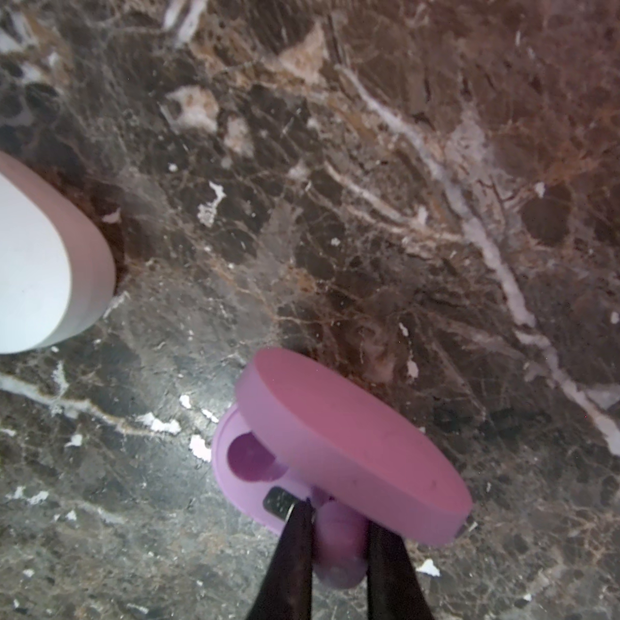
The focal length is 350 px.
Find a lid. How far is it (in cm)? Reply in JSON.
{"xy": [331, 431], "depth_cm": 6.5}
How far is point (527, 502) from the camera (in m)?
0.12
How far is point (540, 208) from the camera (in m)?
0.11
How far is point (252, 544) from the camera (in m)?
0.12
